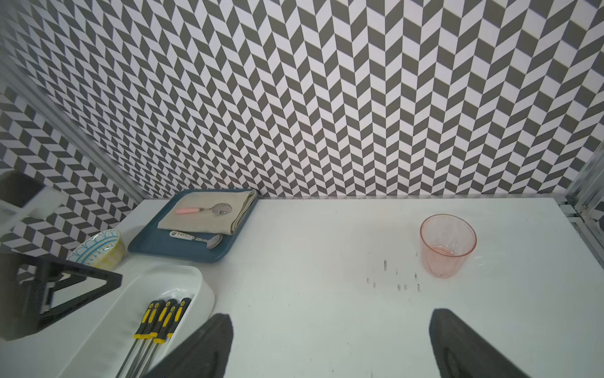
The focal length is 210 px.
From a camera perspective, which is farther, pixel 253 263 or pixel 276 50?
pixel 253 263

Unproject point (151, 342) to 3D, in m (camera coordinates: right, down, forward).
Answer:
(-0.287, 0.240, 0.372)

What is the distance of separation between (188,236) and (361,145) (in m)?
0.46

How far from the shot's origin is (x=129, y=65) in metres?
0.44

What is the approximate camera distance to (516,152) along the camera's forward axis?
15.22 inches

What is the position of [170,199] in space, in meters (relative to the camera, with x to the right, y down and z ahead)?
(-0.445, 0.010, 0.654)

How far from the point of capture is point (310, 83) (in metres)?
0.39

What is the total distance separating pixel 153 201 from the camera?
0.70m

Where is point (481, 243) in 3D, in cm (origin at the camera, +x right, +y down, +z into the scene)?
(30.2, 7.9, 38.1)

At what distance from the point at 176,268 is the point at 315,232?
28.7 centimetres

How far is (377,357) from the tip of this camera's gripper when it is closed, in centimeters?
27.0

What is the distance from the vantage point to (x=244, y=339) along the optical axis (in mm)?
347

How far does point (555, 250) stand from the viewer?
34.6 centimetres

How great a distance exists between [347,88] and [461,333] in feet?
1.25

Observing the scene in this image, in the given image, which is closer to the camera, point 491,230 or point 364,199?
point 491,230

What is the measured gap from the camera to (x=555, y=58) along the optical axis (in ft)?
0.97

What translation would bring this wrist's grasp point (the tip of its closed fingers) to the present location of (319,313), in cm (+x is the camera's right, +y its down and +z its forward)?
(0.4, 13.1, 25.8)

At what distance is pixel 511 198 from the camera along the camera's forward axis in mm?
441

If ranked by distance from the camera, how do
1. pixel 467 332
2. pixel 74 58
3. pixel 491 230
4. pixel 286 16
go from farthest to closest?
pixel 74 58, pixel 491 230, pixel 286 16, pixel 467 332

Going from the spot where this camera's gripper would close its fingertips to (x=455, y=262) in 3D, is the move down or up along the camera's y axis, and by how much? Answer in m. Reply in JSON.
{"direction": "down", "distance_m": 0.036}

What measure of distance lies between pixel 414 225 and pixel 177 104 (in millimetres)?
576

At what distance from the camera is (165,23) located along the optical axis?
1.229 ft

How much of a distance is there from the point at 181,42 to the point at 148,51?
0.267 feet

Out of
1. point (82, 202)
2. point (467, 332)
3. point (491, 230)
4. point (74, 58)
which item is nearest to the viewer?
point (467, 332)

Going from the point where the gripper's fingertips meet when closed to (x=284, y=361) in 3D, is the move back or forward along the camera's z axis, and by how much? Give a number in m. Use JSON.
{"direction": "forward", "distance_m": 0.222}

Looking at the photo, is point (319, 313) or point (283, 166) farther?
point (283, 166)

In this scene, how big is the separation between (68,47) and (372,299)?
76.6cm
